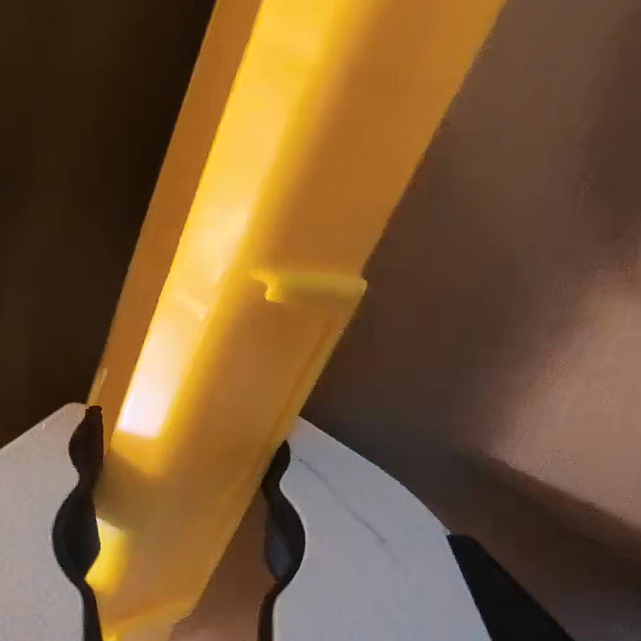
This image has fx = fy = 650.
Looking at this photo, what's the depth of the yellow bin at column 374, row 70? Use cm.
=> 9 centimetres.
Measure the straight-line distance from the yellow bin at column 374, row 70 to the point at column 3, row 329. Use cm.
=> 10 centimetres.
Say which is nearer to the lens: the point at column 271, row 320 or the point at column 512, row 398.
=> The point at column 271, row 320.
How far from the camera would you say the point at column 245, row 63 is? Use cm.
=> 9 centimetres.
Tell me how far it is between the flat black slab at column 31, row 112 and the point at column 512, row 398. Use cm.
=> 11 centimetres.
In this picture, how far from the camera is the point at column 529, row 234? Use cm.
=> 12 centimetres.
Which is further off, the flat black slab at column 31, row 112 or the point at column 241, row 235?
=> The flat black slab at column 31, row 112.
